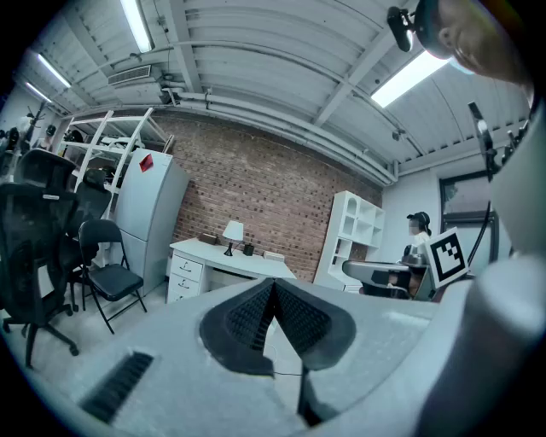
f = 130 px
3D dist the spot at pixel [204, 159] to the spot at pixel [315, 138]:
1.63 m.
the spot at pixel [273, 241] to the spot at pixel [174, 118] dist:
2.59 m.
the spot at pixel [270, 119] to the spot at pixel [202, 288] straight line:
2.22 m.
